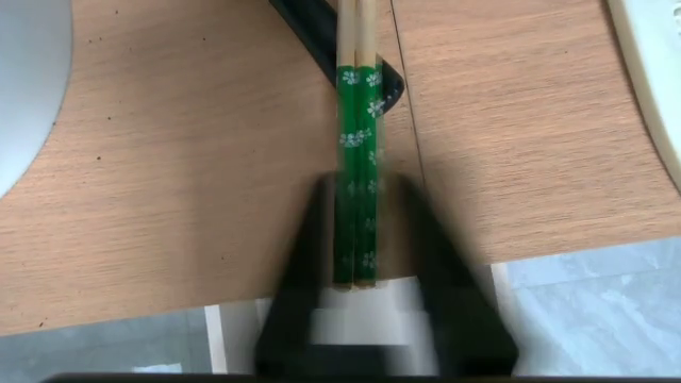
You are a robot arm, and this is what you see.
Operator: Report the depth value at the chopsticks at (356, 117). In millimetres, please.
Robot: 115 millimeters
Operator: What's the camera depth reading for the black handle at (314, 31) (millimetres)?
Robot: 138 millimeters
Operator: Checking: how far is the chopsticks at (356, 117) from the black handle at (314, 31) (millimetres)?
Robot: 48 millimeters
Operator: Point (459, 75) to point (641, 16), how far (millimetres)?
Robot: 65 millimeters
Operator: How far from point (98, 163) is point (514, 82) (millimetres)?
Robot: 172 millimeters
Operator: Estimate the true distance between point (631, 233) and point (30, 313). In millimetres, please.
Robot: 239 millimeters
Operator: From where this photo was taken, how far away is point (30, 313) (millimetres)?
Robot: 139 millimeters
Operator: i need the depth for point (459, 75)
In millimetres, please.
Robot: 140 millimeters
